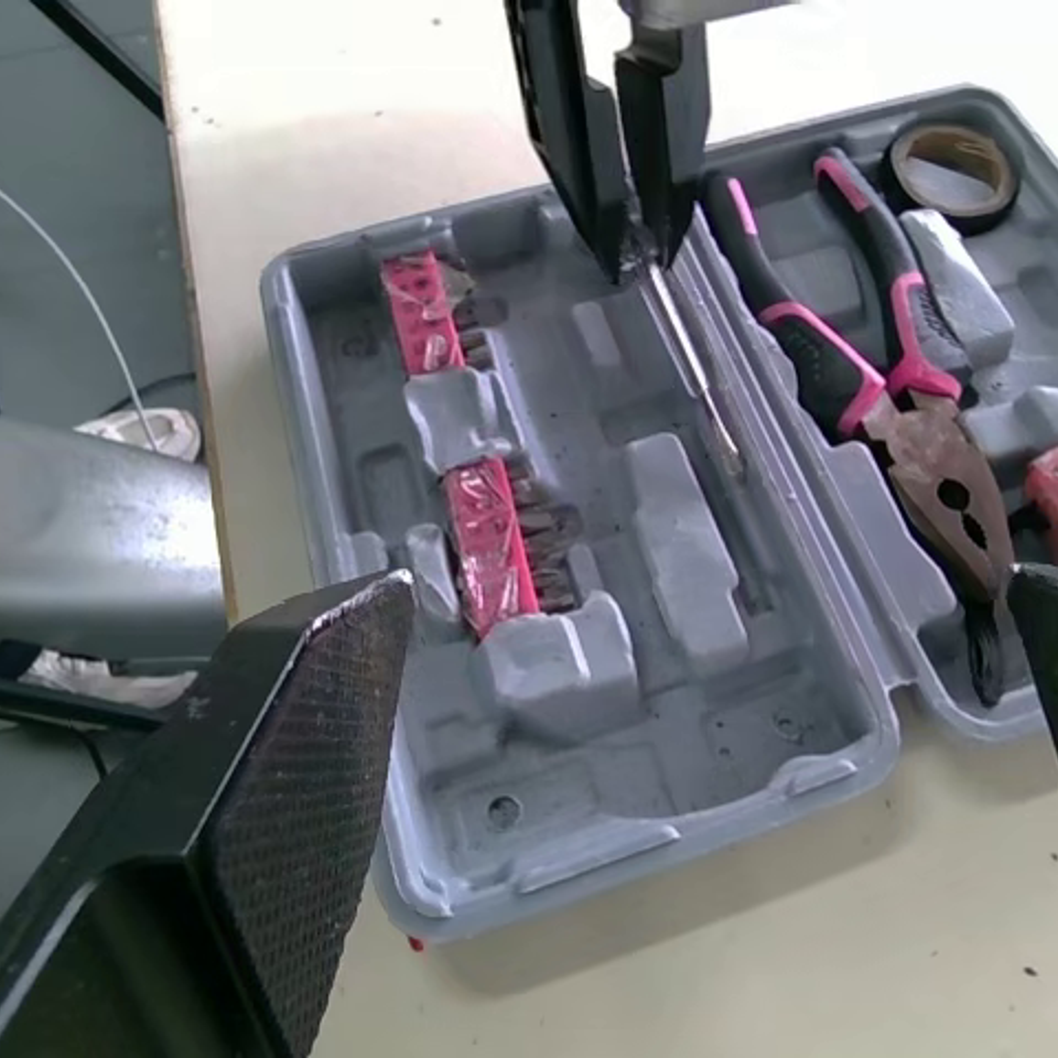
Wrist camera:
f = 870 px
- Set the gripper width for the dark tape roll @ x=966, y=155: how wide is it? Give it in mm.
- 42 millimeters
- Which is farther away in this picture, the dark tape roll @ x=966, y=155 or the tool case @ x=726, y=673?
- the dark tape roll
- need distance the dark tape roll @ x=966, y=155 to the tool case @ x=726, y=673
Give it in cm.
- 19.6 centimeters
